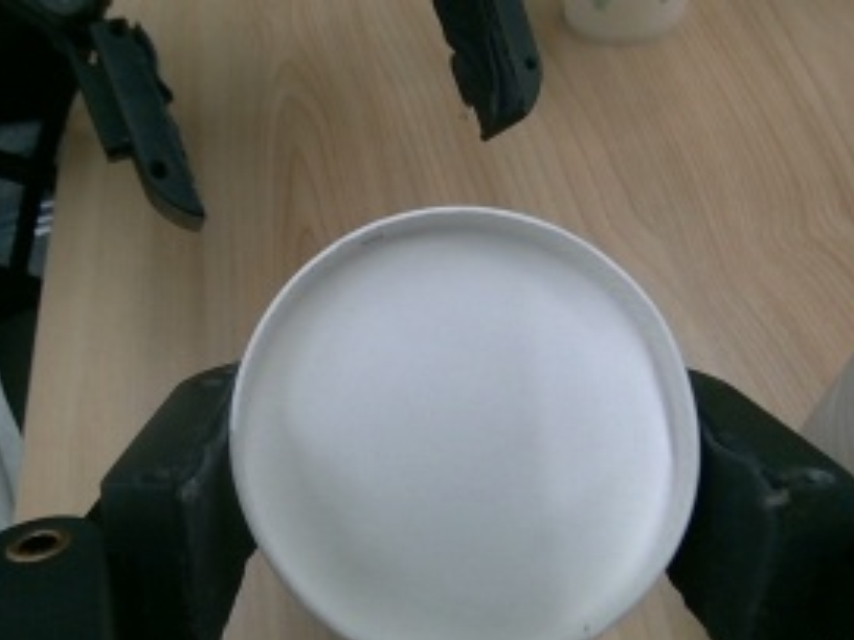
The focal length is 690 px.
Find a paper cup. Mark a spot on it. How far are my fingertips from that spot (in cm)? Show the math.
Where the fingertips would meet: pixel (444, 415), depth ~ 11.2 cm
Paper cup: pixel (463, 425), depth ~ 7.5 cm
Forward = object depth - fingertip depth = 7.5 - 11.2 = -3.7 cm
Right of the fingertips ~ -0.1 cm
Down from the fingertips ~ -0.1 cm
Total distance = sqrt(forward**2 + right**2 + down**2) = sqrt((-3.7)**2 + (-0.1)**2 + (-0.1)**2) = 3.7 cm
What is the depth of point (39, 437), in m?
0.27
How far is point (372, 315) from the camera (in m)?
0.07
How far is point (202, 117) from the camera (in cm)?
33.9
